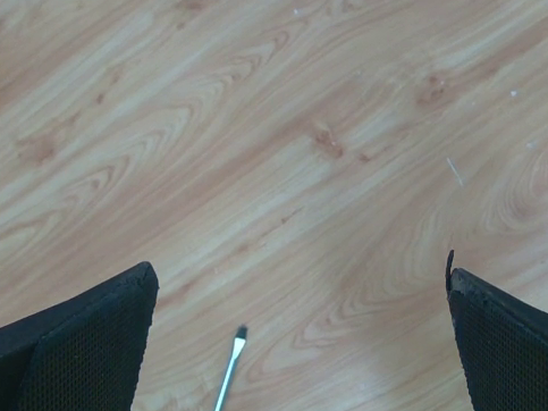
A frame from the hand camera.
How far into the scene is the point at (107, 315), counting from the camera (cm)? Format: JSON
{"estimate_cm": 11.4}
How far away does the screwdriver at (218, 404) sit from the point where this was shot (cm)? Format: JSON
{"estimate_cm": 35.5}
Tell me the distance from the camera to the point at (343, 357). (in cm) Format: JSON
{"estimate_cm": 34.3}
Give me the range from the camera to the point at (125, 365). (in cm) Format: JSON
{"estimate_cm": 12.5}
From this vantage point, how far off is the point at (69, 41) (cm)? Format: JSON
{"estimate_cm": 46.3}
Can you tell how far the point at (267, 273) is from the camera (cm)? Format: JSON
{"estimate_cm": 37.0}
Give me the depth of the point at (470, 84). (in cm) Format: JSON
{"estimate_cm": 35.3}
